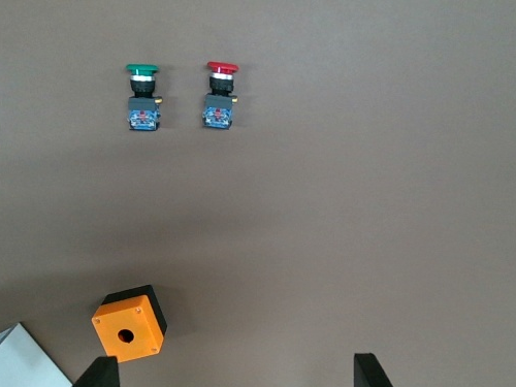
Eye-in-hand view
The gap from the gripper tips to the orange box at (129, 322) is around 17 inches.
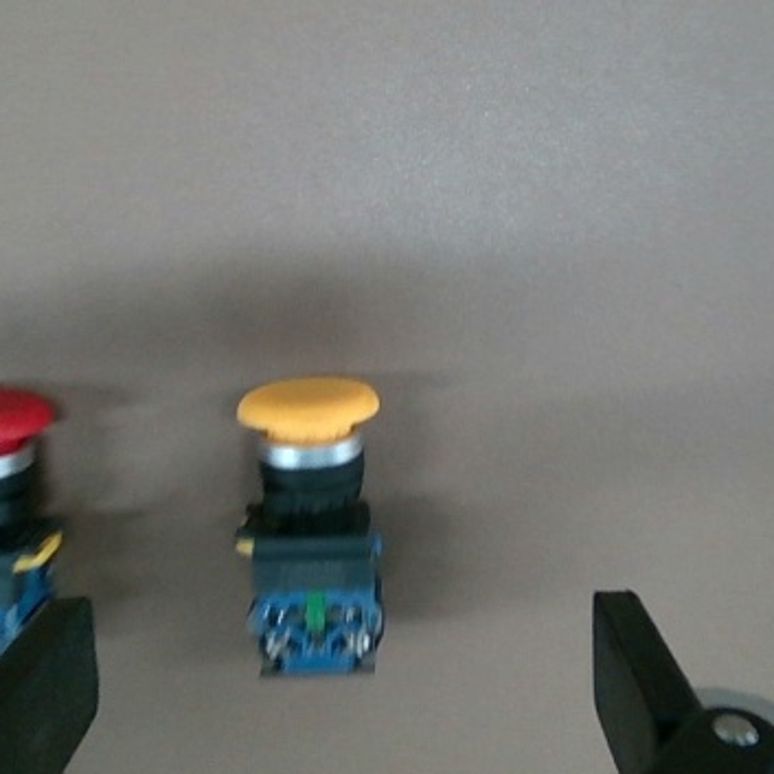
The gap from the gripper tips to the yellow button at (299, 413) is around 3 inches.
